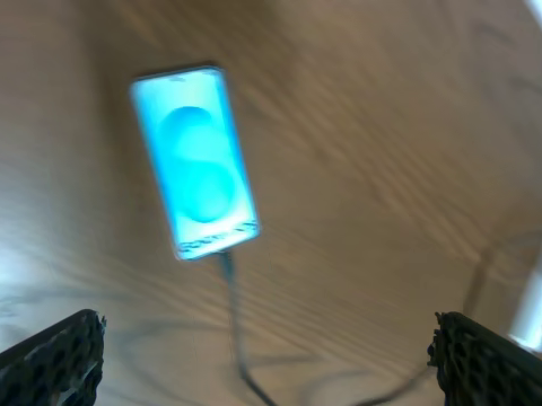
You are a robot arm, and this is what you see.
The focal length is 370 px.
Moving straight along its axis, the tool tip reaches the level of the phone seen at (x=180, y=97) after 21.3 cm.
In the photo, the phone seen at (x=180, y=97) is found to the left of the gripper.
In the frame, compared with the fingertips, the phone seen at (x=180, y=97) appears higher.
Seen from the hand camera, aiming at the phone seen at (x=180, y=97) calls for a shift up.
